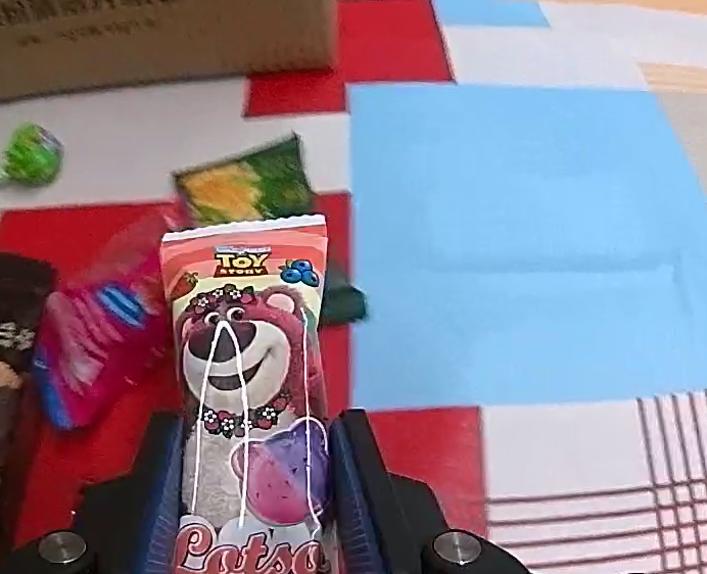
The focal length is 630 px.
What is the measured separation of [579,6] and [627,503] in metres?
0.273

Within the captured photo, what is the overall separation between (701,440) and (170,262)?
17.0cm

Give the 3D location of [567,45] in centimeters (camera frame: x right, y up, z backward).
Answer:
(11.5, 12.2, -29.8)

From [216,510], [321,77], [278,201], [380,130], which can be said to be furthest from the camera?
[321,77]

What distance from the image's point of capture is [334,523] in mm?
102

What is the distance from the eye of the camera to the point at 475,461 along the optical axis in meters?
0.179

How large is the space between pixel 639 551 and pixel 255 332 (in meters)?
0.131

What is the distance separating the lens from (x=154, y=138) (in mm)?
265

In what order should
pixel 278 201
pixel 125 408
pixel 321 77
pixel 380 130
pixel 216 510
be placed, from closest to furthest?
pixel 216 510
pixel 125 408
pixel 278 201
pixel 380 130
pixel 321 77

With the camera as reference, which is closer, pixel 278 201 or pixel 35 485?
pixel 35 485

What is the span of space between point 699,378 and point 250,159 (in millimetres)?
187

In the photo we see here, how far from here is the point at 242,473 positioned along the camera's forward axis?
0.106 m

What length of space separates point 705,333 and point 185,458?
183mm

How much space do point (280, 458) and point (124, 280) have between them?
0.102 meters

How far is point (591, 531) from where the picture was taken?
6.49 inches

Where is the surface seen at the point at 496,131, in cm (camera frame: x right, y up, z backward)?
(6.2, 6.5, -26.0)

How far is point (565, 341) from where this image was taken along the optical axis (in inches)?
7.93

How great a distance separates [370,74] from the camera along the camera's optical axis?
284 mm

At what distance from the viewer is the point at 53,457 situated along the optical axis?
0.180 meters

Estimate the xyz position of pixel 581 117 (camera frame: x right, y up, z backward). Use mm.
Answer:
(105, 74, -265)

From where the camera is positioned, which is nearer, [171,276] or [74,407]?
[171,276]

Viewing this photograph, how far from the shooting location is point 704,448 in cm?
17.7

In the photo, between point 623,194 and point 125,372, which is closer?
point 125,372
